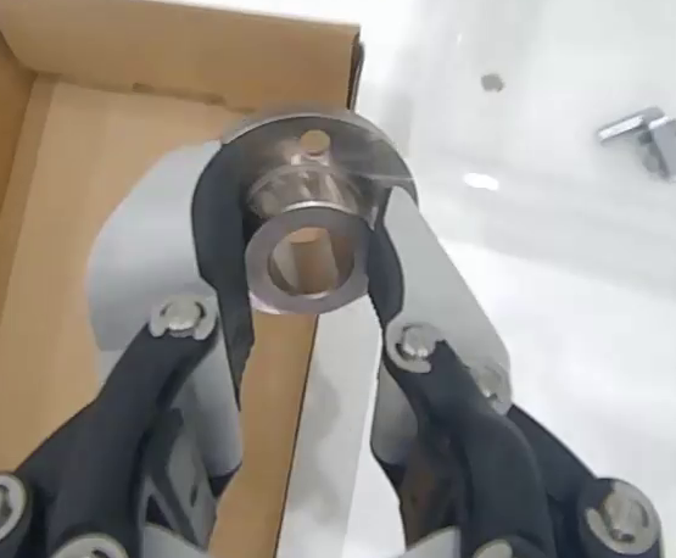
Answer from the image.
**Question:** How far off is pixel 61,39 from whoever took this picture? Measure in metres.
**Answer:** I'd estimate 0.294 m.

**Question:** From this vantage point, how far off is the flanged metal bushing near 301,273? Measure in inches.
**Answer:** Depth: 5.5 in.

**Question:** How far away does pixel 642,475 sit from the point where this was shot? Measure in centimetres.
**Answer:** It's roughly 33.7 cm from the lens.

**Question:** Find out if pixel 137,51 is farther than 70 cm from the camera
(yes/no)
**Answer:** No

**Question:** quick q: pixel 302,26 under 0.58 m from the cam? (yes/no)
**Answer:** Yes

